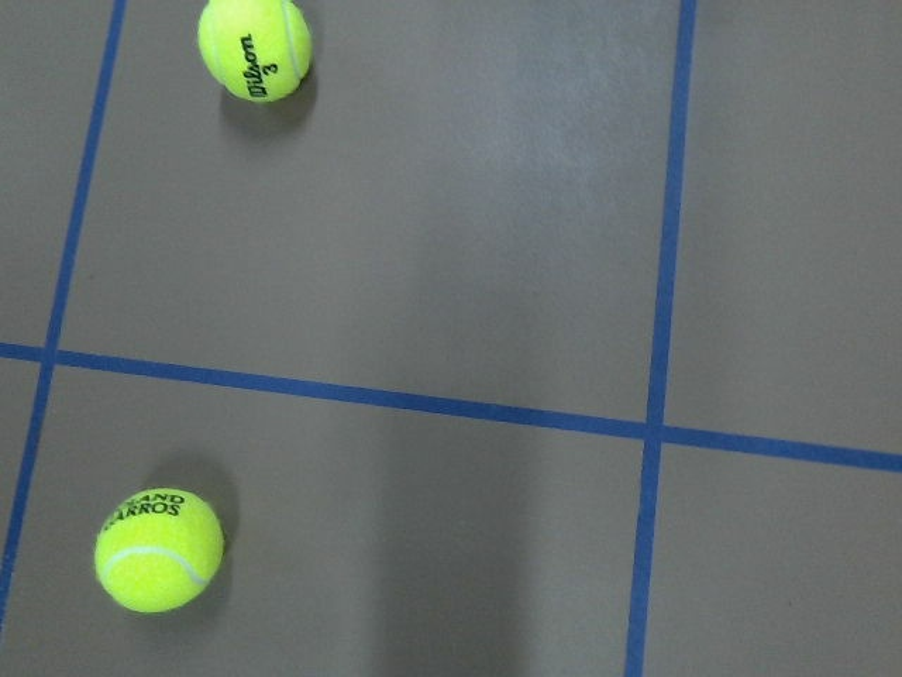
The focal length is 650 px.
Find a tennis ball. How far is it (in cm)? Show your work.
Pixel: (158, 550)
Opposite edges: (116, 508), (200, 591)
Size in the image = sqrt((200 - 116)^2 + (591 - 508)^2) = 118 px
True size: about 6.7 cm
Distance = focal length * true size / size in the image = 650 * 6.7 / 118 = 36.9 cm
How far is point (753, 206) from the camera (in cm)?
39.7
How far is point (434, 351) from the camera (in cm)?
41.1
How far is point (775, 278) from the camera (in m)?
0.390
